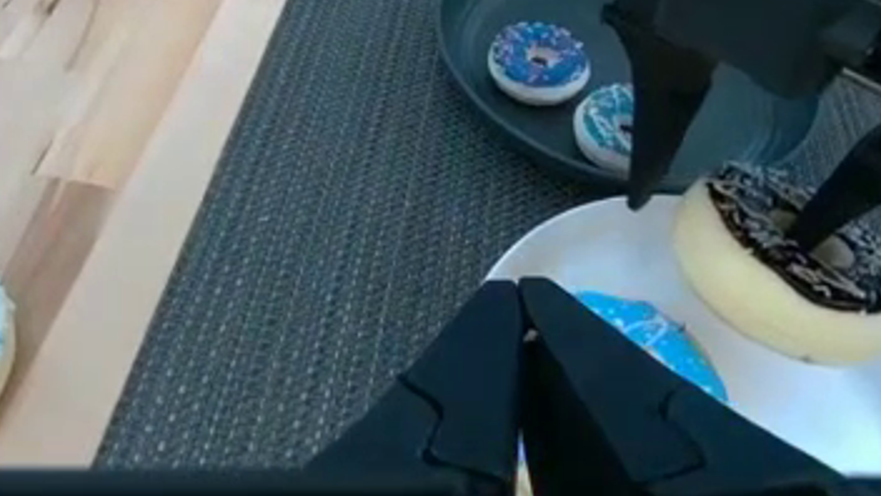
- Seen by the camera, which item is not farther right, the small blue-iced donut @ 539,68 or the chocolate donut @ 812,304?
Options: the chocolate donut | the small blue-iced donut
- the small blue-iced donut
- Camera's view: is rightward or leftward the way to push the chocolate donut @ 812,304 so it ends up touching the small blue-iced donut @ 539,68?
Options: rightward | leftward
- leftward
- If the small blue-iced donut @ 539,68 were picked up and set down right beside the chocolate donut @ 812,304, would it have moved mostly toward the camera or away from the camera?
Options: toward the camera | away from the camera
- toward the camera
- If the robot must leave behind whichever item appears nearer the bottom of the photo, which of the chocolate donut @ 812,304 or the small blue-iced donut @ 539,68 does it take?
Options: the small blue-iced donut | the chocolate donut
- the small blue-iced donut
